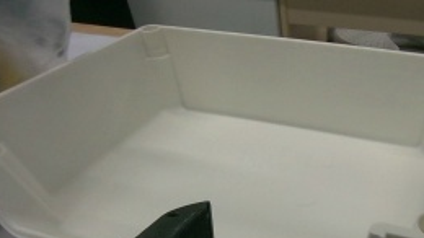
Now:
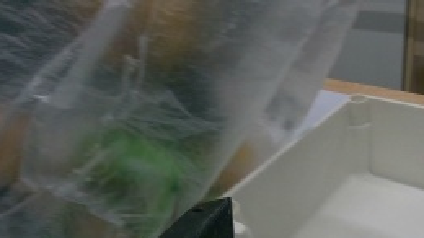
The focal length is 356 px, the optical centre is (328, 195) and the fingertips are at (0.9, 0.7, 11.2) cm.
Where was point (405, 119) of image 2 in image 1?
[202, 47]
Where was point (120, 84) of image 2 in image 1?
out of view
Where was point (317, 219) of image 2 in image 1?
[119, 150]
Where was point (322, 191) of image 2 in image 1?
[123, 123]
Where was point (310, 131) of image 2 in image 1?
[88, 55]
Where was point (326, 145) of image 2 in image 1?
[117, 75]
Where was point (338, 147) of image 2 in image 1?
[135, 78]
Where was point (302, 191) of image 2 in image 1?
[91, 120]
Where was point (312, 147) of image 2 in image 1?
[94, 74]
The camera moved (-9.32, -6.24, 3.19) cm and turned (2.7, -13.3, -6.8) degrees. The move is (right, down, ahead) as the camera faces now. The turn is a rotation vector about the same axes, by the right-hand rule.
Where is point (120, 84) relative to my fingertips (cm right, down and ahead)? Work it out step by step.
Match in image 1: out of view, so can't triangulate
Depth by eye ~ 18.1 cm
Right of the camera = (x - centre x) * depth / focal length = (120 - 328) * 18.1 / 356 = -10.6 cm
Down from the camera = (y - centre y) * depth / focal length = (84 - 195) * 18.1 / 356 = -5.6 cm
Offset = (right, down, depth) - fingertips = (-10.6, -5.6, 18.1) - (0.9, 0.7, 11.2) = (-11.5, -6.3, 6.9) cm
Between the fingers? no
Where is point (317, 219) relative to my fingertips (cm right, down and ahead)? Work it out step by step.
Match in image 1: (119, 150)
Lens distortion: small
With the camera's turn undone = (119, 150) rotated by (-2.7, 13.3, 6.8) degrees = (224, 153)
Disparity in x = 224 - 317 = -93 px
Pixels from centre = 224 - 328 = -104 px
Depth = (focal length * move right - pixels from centre * move ahead) / disparity = (356 * (-9.32) - (-104) * 3.19) / (-93) = (-3317.92 - (-331.76)) / (-93) = -2986.16 / (-93) = 32.1 cm
Right of the camera = (x - centre x) * depth / focal length = (317 - 328) * 32.1 / 356 = -1.0 cm
Down from the camera = (y - centre y) * depth / focal length = (219 - 195) * 32.1 / 356 = 2.2 cm
Offset = (right, down, depth) - fingertips = (-1.0, 2.2, 32.1) - (0.9, 0.7, 11.2) = (-1.9, 1.5, 20.9) cm
Between the fingers? no
